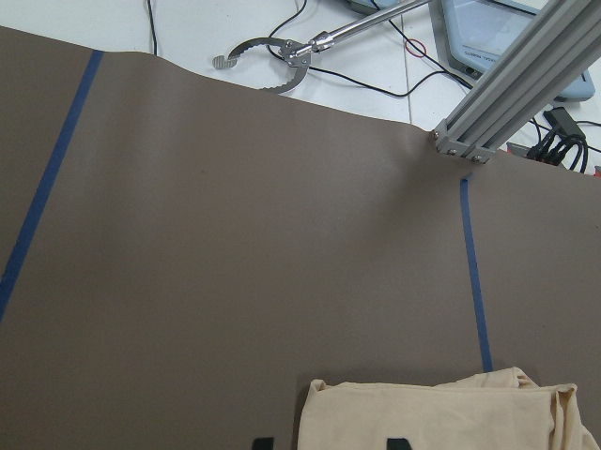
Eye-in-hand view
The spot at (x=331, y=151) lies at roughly 0.45 m from the camera.
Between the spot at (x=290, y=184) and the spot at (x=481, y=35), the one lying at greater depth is the spot at (x=481, y=35).
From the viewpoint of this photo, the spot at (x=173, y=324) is 0.33 m away.
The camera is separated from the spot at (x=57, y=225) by 0.34 m.
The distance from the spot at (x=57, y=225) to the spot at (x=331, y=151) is 0.26 m.
